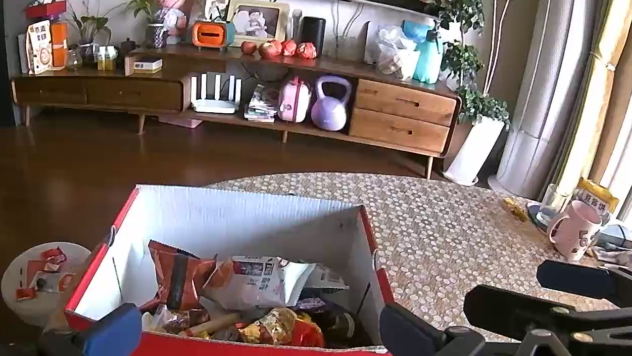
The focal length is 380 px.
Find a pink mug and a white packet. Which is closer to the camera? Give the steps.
Pink mug: pixel (572, 229), depth ≈ 53.6 cm
White packet: pixel (241, 281), depth ≈ 40.9 cm
Compare the depths: 40.9 < 53.6
Closer: white packet
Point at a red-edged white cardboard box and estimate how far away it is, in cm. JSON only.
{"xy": [204, 222], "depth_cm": 45.9}
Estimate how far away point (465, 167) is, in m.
1.758
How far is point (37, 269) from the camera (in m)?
0.838
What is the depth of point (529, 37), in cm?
142.3
